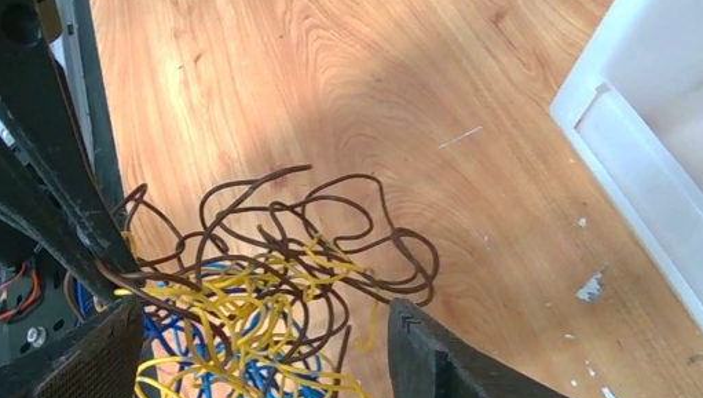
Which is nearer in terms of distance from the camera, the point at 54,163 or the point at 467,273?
the point at 54,163

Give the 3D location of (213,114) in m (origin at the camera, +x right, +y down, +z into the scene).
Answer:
(-0.091, -0.055, 0.385)

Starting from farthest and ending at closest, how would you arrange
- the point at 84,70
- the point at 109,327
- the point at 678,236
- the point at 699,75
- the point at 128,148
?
the point at 84,70, the point at 128,148, the point at 699,75, the point at 678,236, the point at 109,327

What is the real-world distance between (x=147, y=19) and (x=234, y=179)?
18.9 cm

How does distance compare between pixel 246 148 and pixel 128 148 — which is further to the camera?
pixel 128 148

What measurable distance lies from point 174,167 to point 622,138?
0.270m

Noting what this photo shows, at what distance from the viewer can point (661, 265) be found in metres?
0.208

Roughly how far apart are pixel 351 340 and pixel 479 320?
62 millimetres

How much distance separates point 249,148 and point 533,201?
171mm

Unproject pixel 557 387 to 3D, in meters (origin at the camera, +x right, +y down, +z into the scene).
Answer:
(0.080, 0.074, 0.237)

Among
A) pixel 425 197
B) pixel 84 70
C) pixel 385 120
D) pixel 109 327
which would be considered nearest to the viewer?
pixel 109 327

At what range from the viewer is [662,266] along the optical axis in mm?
207

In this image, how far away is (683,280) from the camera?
0.202 metres

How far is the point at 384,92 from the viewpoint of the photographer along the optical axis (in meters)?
0.327

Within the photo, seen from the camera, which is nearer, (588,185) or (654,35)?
(654,35)

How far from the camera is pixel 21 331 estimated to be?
0.392 meters

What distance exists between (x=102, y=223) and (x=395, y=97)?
0.204 metres

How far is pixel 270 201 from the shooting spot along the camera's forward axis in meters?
0.337

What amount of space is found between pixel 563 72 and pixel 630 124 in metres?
0.075

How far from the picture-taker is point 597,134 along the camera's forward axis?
22.8cm

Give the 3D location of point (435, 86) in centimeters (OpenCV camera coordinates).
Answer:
(4.2, -5.7, 31.4)

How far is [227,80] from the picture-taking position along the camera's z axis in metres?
0.391

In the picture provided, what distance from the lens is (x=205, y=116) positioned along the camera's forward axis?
388mm
